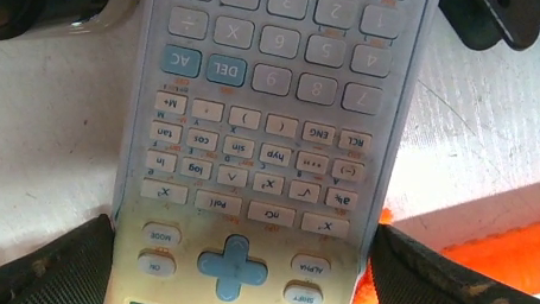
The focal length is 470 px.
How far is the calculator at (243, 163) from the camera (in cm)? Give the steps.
Physical size ≈ 7.4 cm
Opposite edges: (124, 136), (384, 196)
Apparent size = √((384 − 124)² + (196 − 136)²) = 267 px
Distance from the camera = focal length × physical size ÷ apparent size = 470 × 7.4 ÷ 267 = 13.0 cm
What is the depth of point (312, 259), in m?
0.135
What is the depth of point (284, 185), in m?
0.132
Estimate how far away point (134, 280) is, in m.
0.148
